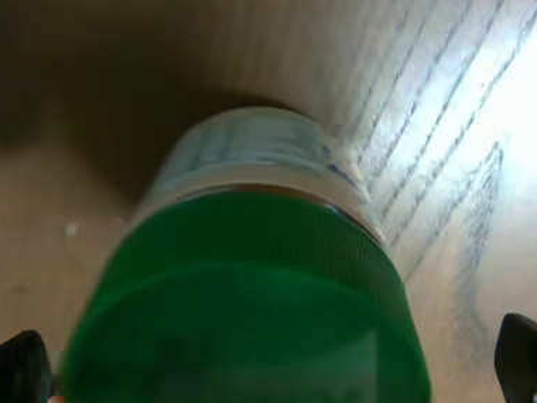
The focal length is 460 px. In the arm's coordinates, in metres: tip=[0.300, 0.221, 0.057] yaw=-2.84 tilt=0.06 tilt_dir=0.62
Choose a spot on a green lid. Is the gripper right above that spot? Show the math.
Green lid: pixel (255, 325)
Going straight down, the gripper lands at: (262, 364)
Error right in the picture ~ 0.000 m
Error up in the picture ~ 0.024 m
Picture right, in the arm's axes = (cos(yaw), sin(yaw)) = (cos(-2.84), sin(-2.84)) = (-0.955, -0.297)
Picture up, in the arm's axes = (-sin(yaw), cos(yaw)) = (0.297, -0.955)
Move = error right * picture right + error up * picture up = 0.000 * (-0.955, -0.297) + 0.024 * (0.297, -0.955) = (0.007, -0.023) m
New position = tip + move = (0.300, 0.221) + (0.007, -0.023) = (0.307, 0.198) m
Distance to move = sqrt(0.007**2 + (-0.023)**2) = 0.024 m
Lined up (within 0.02 m)? 0.024 >= 0.02, so no
